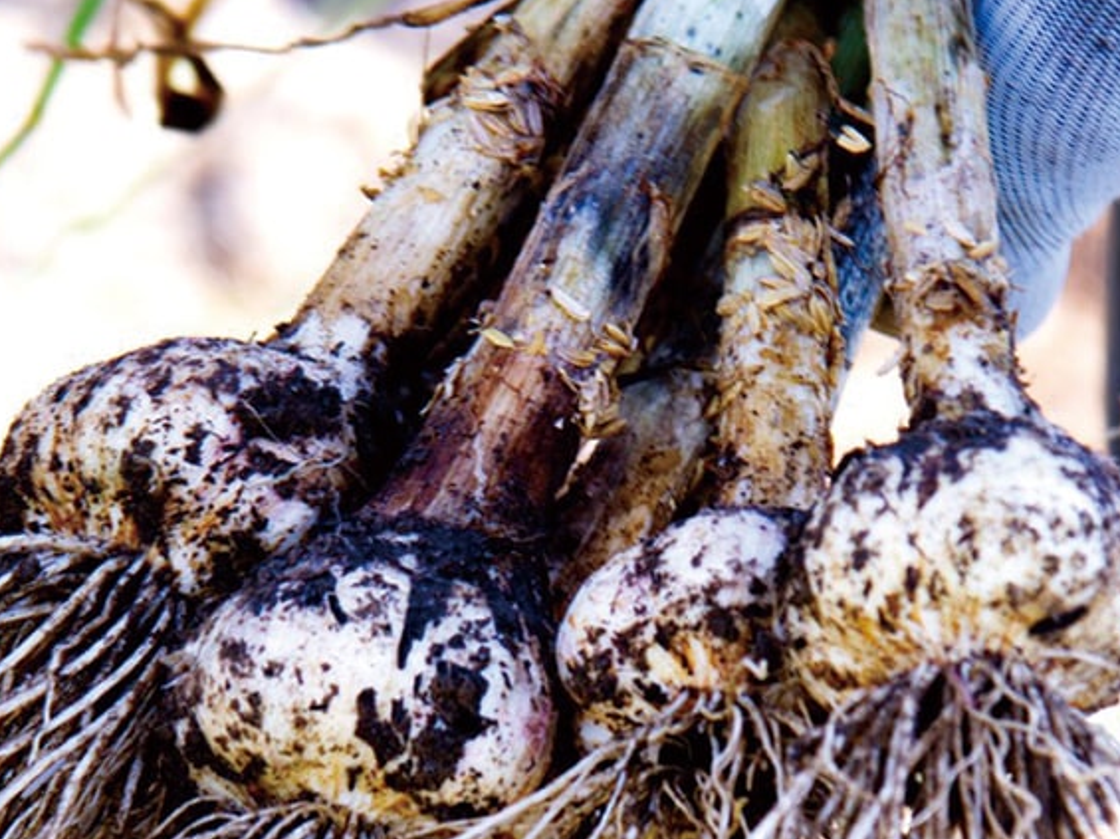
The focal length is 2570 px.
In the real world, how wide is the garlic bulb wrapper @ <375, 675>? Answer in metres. The real width of the garlic bulb wrapper @ <375, 675> is roughly 0.053 metres.
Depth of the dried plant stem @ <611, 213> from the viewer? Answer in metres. The camera sees the dried plant stem @ <611, 213> at a depth of 0.414 metres.
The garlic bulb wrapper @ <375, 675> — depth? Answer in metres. The garlic bulb wrapper @ <375, 675> lies at roughly 0.361 metres from the camera.
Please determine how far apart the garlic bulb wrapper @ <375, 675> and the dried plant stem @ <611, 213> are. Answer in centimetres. Straight-line distance, the garlic bulb wrapper @ <375, 675> to the dried plant stem @ <611, 213>: 9.4 centimetres.
